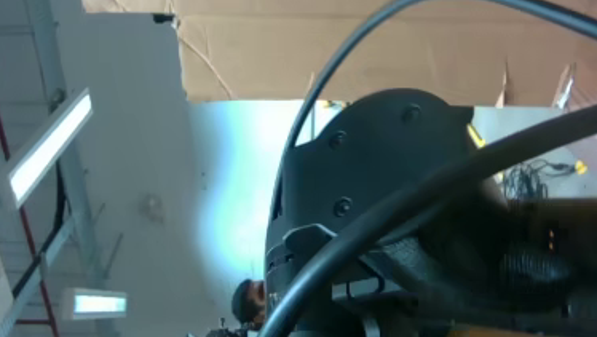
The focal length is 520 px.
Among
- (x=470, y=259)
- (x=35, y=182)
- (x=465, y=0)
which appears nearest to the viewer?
(x=470, y=259)

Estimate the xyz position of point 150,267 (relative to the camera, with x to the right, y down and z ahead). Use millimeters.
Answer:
(-1275, 853, 4376)

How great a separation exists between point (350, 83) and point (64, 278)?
3.65 metres

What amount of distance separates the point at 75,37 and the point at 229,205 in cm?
169.6

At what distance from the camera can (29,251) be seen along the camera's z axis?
346.1 cm

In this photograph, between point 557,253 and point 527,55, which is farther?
point 527,55

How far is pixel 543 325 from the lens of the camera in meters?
0.20

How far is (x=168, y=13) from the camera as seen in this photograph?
866mm

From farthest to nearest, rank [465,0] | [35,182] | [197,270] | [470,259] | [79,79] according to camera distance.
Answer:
[197,270] > [79,79] > [35,182] > [465,0] > [470,259]

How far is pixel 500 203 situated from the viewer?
0.658 ft

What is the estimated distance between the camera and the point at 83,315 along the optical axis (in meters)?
3.57

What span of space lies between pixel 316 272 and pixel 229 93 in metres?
0.86

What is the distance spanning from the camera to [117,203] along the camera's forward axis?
13.582 ft

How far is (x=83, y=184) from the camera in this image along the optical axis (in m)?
4.04

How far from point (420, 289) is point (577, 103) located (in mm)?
813

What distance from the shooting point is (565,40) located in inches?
34.67

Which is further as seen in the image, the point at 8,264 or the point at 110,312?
the point at 110,312

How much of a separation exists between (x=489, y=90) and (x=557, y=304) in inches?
30.59

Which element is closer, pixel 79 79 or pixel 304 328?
pixel 304 328

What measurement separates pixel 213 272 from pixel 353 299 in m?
4.35

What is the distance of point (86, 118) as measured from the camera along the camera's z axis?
383.3 centimetres

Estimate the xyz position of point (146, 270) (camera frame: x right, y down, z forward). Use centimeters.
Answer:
(-132.2, 88.4, 439.1)

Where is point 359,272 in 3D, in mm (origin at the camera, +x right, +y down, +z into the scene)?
(24, 41, 208)
